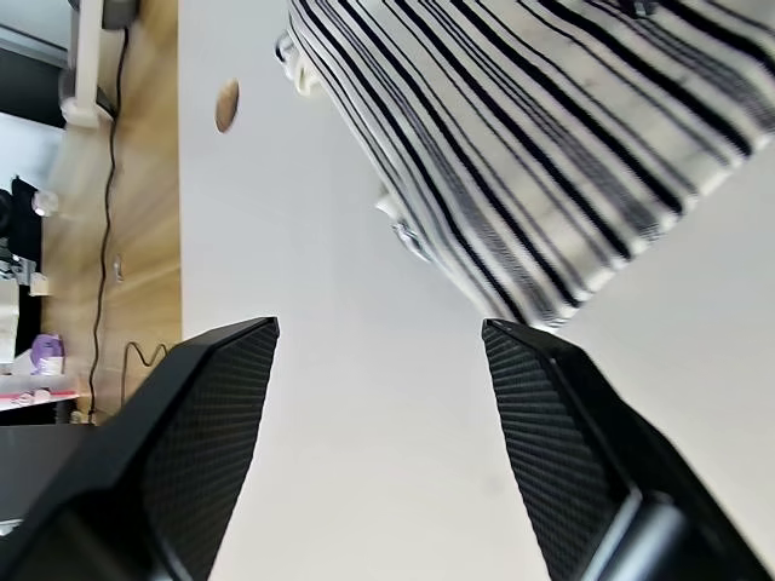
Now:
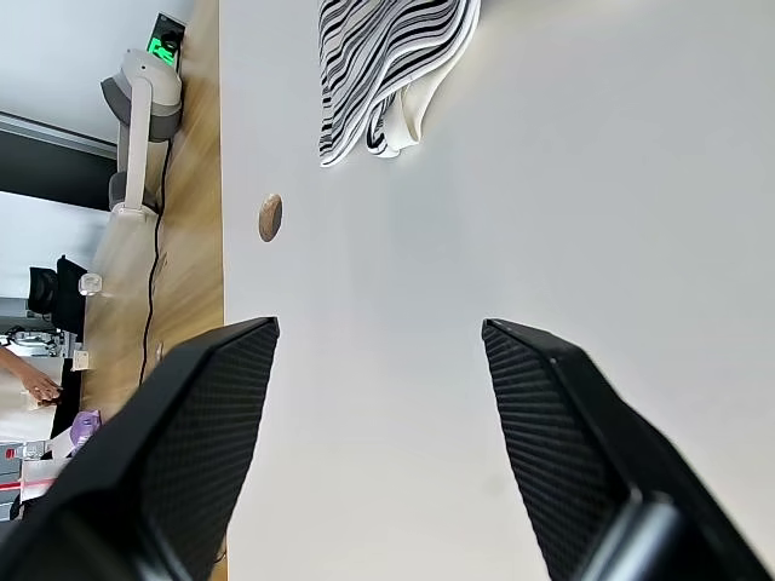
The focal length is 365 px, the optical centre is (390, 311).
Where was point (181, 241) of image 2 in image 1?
[137, 147]
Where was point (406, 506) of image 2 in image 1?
[350, 383]
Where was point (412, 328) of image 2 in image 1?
[365, 211]
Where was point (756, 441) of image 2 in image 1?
[663, 280]
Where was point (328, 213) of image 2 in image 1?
[287, 96]
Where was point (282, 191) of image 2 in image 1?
[239, 77]
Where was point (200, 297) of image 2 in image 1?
[157, 204]
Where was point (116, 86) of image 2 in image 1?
out of view
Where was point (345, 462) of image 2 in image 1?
[297, 351]
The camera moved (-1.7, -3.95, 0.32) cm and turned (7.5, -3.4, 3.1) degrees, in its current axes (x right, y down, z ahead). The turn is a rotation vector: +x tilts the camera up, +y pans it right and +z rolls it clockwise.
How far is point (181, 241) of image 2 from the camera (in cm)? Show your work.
Same point in image 1: (137, 147)
Lens distortion: small
Corrected for the turn = (137, 147) rotated by (-7.5, 3.4, -3.1) degrees = (172, 218)
Shift in y = 218 - 241 = -23 px
Pixels from centre = 218 - 311 = -93 px
Depth = (focal length * move down - pixels from centre * move ahead) / shift = (365 * (-3.95) - (-93) * 0.32) / (-23) = (-1441.75 - (-29.76)) / (-23) = -1411.99 / (-23) = 61.4 cm
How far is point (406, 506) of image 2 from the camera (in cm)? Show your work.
Same point in image 1: (350, 383)
Lens distortion: small
Corrected for the turn = (350, 383) rotated by (-7.5, 3.4, -3.1) degrees = (376, 435)
Shift in y = 435 - 506 = -71 px
Pixels from centre = 435 - 311 = 124 px
Depth = (focal length * move down - pixels from centre * move ahead) / shift = (365 * (-3.95) - 124 * 0.32) / (-71) = (-1441.75 - 39.68) / (-71) = -1481.43 / (-71) = 20.9 cm
